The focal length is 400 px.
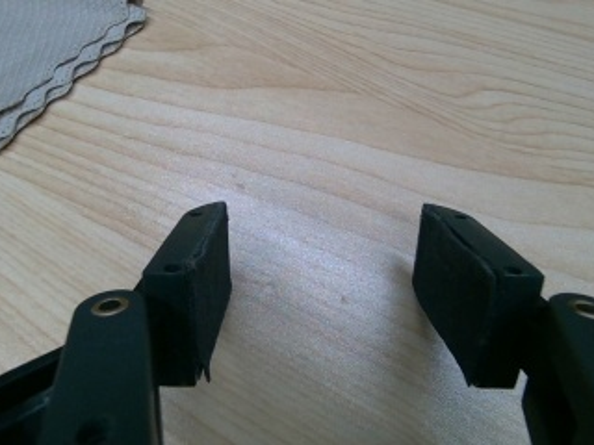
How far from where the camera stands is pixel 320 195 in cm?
12.2

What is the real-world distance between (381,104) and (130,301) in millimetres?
109

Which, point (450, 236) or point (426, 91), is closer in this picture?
point (450, 236)

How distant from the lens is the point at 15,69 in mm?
147

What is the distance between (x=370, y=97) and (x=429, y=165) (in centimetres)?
3.4

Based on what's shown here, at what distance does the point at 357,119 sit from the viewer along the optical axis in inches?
5.41

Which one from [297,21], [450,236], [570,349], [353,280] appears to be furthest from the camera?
[297,21]

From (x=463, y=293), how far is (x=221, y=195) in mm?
74

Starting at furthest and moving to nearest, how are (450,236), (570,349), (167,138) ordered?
(167,138) > (450,236) > (570,349)

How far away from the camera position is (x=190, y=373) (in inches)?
2.73

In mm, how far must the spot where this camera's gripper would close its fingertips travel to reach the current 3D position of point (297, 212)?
13

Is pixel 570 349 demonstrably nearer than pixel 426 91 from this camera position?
Yes

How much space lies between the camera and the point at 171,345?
68 mm

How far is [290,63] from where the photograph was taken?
15.1cm

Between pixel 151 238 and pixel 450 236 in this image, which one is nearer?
pixel 450 236

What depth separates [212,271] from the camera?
0.255 feet

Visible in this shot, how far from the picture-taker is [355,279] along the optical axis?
109mm

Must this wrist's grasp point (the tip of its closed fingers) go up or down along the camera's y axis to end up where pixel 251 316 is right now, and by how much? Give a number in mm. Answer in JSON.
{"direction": "down", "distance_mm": 18}

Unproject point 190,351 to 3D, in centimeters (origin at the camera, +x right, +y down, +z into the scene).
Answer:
(-1.8, 2.2, 6.8)

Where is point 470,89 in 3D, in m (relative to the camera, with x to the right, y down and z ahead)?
(0.063, -0.048, 0.146)

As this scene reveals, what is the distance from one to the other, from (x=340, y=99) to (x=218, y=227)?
0.081 metres

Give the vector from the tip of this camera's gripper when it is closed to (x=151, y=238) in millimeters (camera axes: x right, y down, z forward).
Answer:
(-48, -2, 1)

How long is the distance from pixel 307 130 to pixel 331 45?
0.045m

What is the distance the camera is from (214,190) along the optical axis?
122 millimetres

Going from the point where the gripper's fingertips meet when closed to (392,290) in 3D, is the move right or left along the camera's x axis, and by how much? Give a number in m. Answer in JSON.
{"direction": "right", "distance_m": 0.018}

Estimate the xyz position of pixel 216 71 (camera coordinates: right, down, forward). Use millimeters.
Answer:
(-30, -56, 148)

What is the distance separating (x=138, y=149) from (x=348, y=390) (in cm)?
9.6
